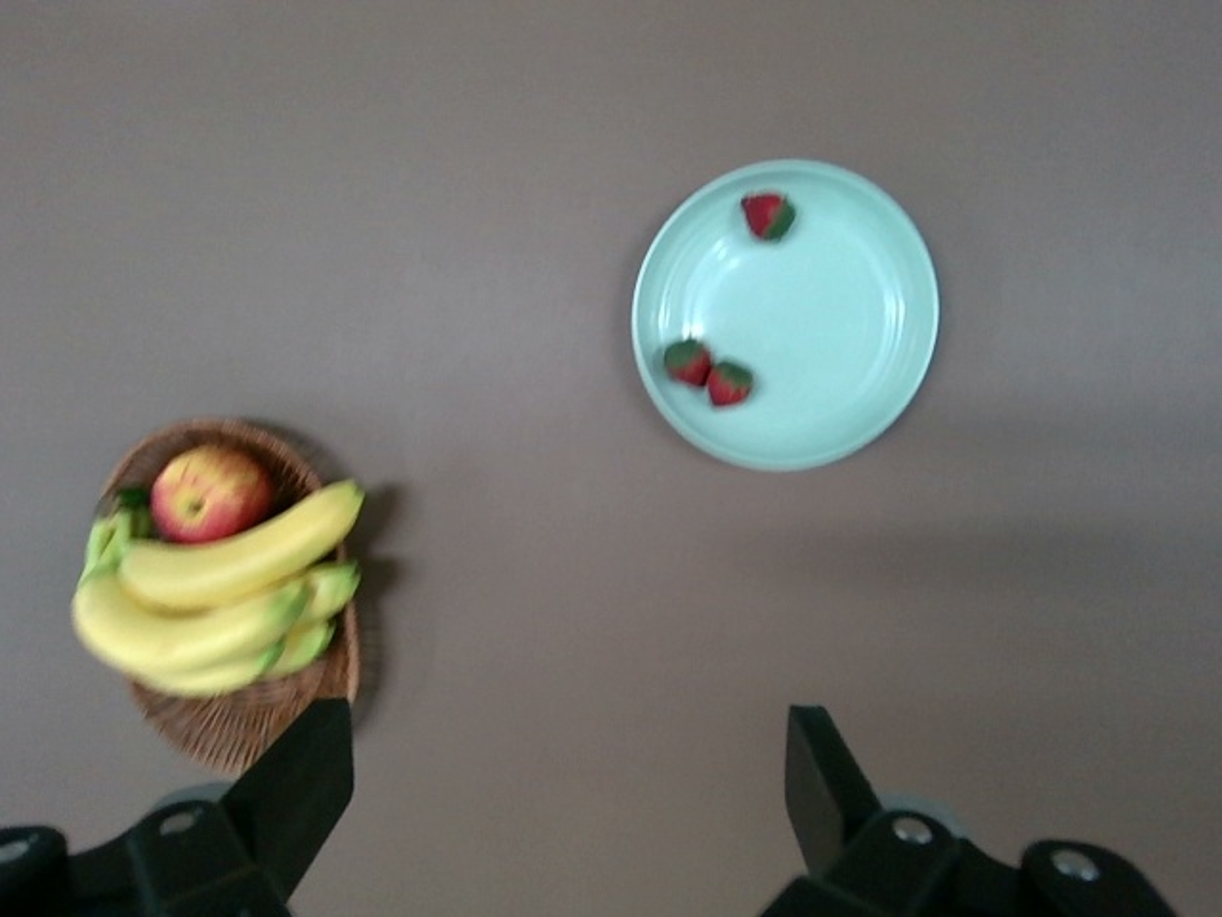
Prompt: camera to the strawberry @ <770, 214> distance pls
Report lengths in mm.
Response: Approx. 476 mm

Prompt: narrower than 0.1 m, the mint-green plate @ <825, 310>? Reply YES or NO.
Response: NO

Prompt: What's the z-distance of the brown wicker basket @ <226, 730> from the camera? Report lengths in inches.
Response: Approx. 23.2 in

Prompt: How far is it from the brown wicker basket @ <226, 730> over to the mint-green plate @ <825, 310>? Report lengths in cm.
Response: Approx. 56.3 cm

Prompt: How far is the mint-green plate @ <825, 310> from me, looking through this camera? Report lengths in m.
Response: Approx. 0.503 m

